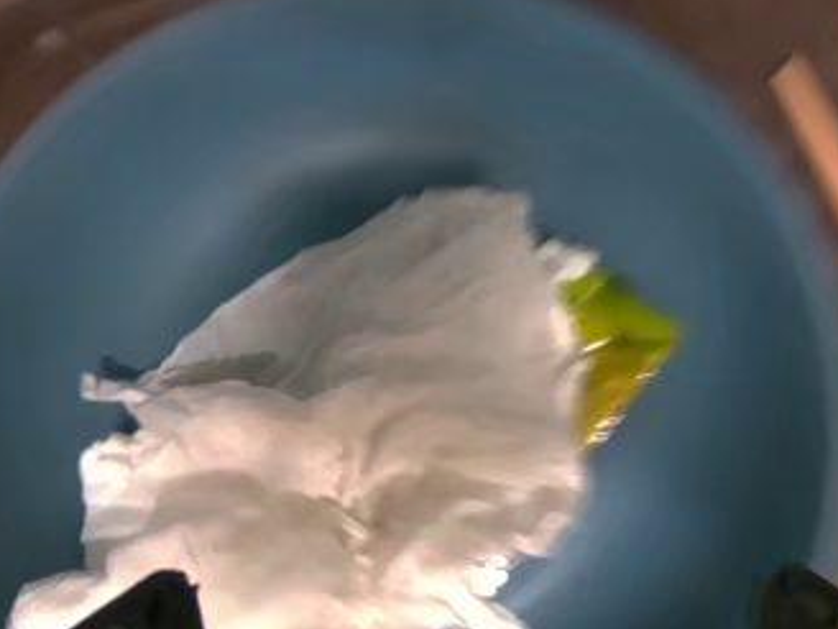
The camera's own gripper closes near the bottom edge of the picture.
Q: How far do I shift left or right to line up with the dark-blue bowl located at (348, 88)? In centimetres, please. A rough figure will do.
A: 3 cm left
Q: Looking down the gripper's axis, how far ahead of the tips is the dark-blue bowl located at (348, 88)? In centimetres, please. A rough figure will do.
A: ~15 cm
